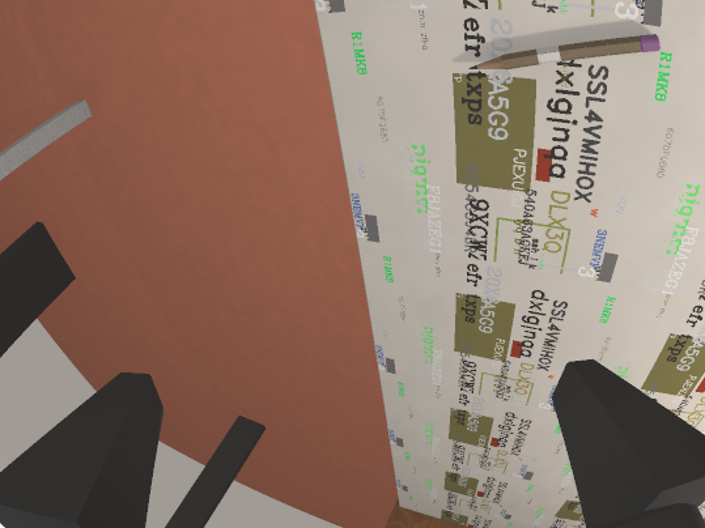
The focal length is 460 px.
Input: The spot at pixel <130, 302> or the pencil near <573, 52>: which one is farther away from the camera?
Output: the spot at pixel <130, 302>
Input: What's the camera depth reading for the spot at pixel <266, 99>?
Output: 45.7 in
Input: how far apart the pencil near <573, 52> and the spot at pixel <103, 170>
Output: 74.4 in
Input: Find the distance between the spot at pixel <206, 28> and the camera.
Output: 42.2 in
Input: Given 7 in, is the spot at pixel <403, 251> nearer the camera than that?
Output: nope
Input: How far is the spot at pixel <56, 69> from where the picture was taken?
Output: 55.5 in
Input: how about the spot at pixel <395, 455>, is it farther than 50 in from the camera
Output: nope
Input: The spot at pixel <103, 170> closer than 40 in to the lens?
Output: nope
